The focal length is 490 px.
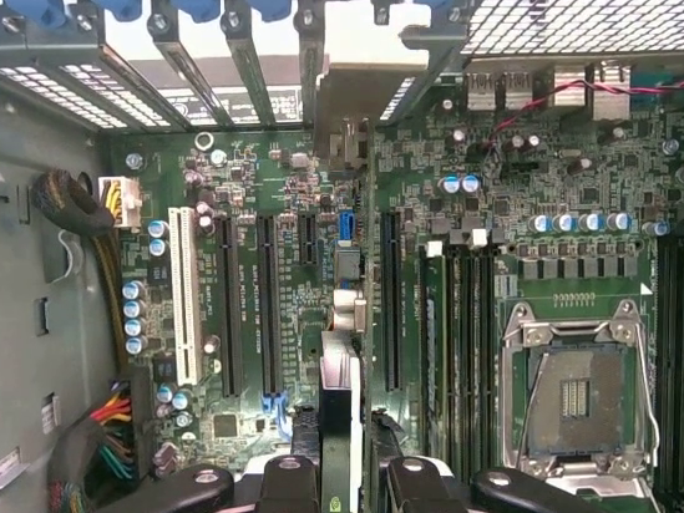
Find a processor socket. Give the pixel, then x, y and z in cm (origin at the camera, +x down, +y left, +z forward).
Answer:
[577, 394], at (7.2, -12.3, 25.7)

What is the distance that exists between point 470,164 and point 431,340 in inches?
3.57

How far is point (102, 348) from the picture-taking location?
0.231 metres

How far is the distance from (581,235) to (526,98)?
0.247 ft

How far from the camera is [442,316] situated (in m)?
0.248

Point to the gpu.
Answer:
(340, 406)

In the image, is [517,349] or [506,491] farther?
[517,349]

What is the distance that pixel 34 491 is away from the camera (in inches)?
6.68

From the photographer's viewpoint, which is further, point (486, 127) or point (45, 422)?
point (486, 127)

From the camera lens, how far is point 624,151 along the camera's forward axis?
0.256 metres

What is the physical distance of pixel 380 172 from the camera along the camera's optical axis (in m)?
0.249

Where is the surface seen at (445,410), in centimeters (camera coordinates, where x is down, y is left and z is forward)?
(7.9, -5.3, 25.1)

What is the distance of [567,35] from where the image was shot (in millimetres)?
196

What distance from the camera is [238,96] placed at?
7.63 inches

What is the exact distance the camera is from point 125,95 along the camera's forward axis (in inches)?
7.09

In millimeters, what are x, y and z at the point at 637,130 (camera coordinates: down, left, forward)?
(-64, -150, 256)

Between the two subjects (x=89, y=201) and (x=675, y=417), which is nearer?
(x=89, y=201)

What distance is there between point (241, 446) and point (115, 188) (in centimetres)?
14.2

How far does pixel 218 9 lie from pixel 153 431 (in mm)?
197
